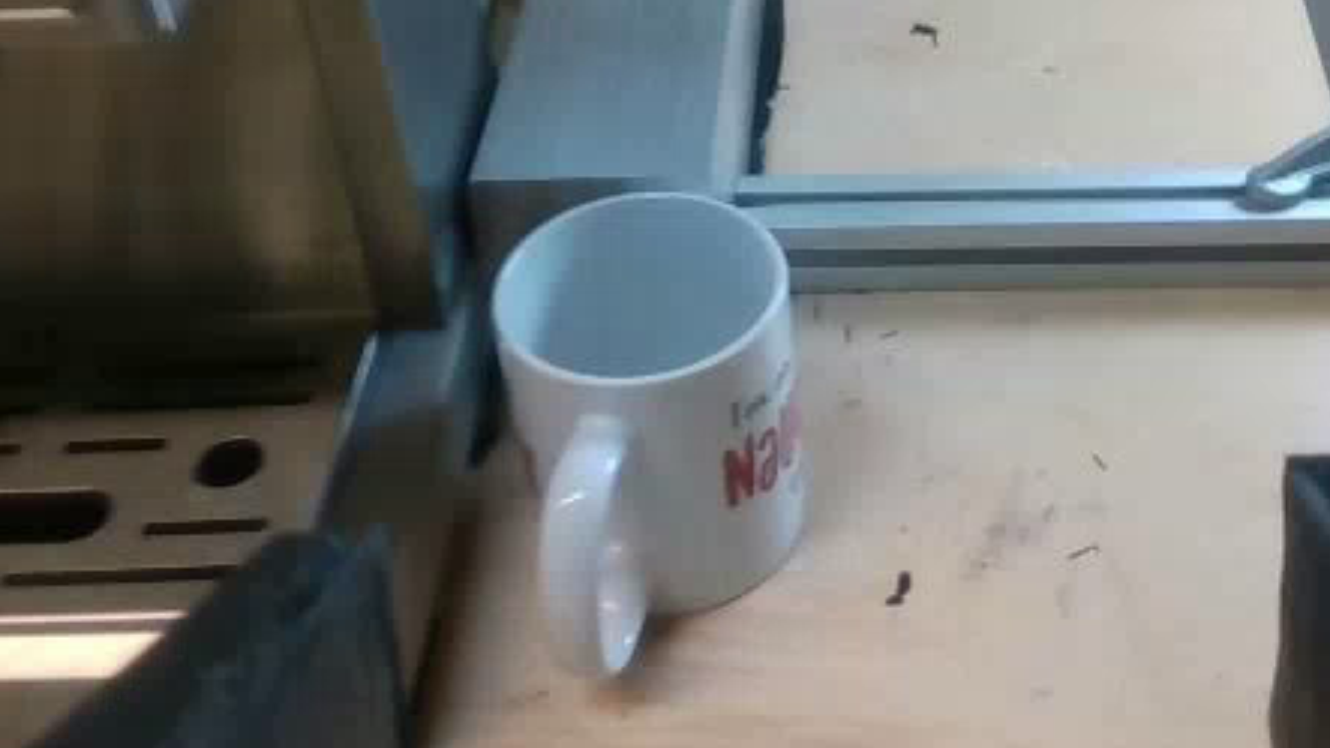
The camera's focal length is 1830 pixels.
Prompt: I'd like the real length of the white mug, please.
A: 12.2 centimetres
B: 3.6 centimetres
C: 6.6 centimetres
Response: A: 12.2 centimetres

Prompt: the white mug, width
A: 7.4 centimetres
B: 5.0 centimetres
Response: A: 7.4 centimetres

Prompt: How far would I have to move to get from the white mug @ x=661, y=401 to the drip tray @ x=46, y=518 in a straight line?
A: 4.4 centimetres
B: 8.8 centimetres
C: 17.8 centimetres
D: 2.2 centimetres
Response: C: 17.8 centimetres

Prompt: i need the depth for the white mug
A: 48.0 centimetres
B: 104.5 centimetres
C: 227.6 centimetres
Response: A: 48.0 centimetres

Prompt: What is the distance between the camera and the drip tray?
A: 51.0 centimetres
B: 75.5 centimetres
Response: A: 51.0 centimetres

